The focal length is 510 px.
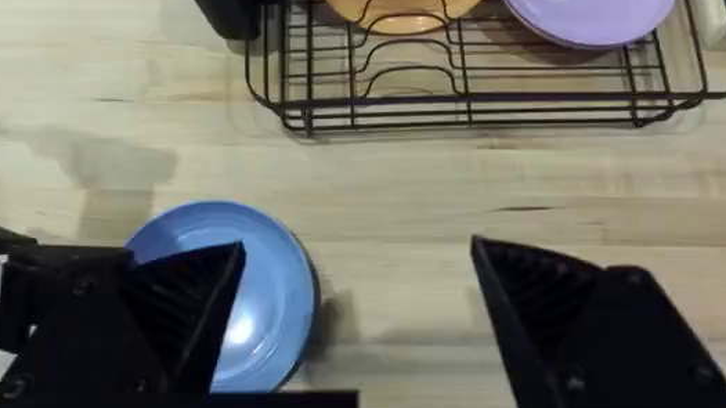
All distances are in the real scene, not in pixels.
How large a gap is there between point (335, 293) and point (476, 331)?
126 mm

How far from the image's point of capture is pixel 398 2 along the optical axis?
48.6 centimetres

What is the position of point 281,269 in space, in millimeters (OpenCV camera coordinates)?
(-71, 57, 440)

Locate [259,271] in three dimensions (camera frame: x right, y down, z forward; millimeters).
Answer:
(-92, 60, 443)

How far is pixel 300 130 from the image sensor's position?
0.48 metres

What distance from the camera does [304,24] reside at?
51.2 centimetres

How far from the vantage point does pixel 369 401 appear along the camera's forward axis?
422 mm

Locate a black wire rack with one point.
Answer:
(483, 79)

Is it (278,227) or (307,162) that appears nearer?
(278,227)

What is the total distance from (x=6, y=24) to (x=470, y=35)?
475 millimetres

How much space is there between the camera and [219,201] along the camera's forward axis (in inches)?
17.28

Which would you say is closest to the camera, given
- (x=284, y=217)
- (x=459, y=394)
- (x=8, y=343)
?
(x=8, y=343)

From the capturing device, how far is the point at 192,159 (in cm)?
47.4

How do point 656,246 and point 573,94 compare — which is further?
point 656,246

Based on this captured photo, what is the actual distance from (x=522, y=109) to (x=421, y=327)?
230 mm

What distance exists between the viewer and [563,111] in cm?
49.5

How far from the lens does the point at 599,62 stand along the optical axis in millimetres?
513

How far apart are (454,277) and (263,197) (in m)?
0.19
